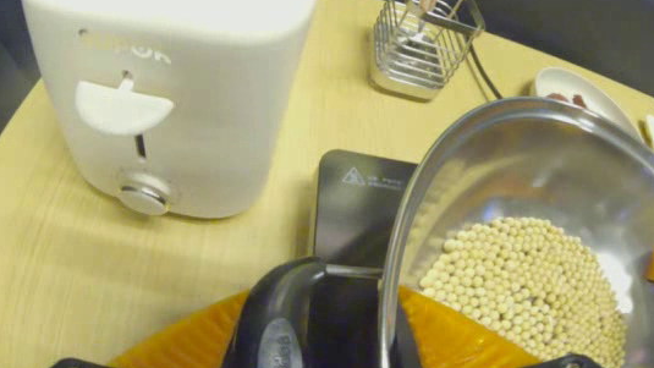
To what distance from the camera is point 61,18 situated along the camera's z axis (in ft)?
0.320

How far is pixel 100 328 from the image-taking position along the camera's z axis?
0.584ft

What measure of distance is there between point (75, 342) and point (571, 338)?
280 mm

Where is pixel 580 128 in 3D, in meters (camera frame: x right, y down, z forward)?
(0.155, -0.030, 0.203)

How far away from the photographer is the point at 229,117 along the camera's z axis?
0.143m

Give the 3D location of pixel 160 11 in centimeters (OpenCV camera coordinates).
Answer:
(-5.2, -5.7, 10.0)

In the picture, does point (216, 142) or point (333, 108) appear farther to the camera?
point (333, 108)

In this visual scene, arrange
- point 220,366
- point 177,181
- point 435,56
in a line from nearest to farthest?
point 220,366
point 177,181
point 435,56

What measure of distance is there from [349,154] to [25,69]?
24.89 inches

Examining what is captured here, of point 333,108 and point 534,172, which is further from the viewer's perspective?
point 333,108

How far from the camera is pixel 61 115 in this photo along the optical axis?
14.8 cm

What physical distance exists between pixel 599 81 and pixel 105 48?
69.0 cm

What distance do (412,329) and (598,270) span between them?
205 millimetres

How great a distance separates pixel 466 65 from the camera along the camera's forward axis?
424mm

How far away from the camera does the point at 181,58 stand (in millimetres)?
113

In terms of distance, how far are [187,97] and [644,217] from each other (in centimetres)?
30.1

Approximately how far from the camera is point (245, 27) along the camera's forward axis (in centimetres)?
10.8

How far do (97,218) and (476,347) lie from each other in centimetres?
21.5

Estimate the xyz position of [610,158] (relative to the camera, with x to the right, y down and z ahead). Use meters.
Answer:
(0.188, -0.008, 0.211)

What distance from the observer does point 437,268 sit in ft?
0.662

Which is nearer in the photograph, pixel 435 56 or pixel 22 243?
pixel 22 243

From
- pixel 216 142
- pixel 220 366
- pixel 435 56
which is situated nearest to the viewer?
pixel 220 366

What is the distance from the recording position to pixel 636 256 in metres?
0.221
